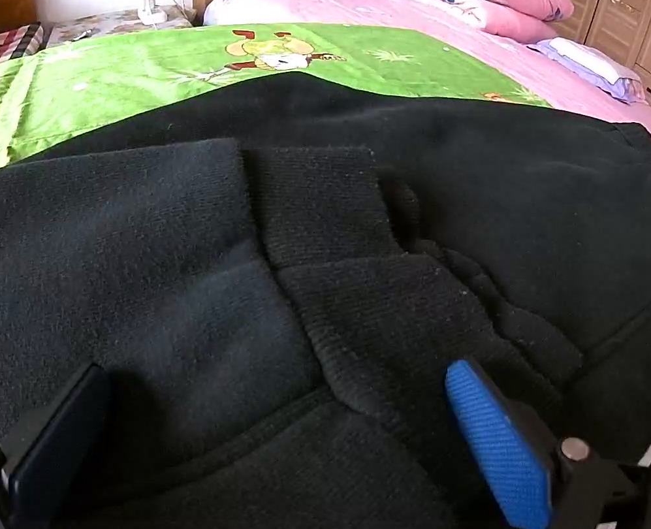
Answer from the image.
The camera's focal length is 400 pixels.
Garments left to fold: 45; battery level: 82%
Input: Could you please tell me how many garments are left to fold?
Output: There are 45 garments left to fold.
Input: How far into the scene is point (232, 10), counting from the camera?
Output: Roughly 1.024 m.
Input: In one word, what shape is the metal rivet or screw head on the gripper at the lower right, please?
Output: Round
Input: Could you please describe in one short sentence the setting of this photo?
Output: It appears to be a bedroom, with bedding spread out and wooden cabinet doors in the background.
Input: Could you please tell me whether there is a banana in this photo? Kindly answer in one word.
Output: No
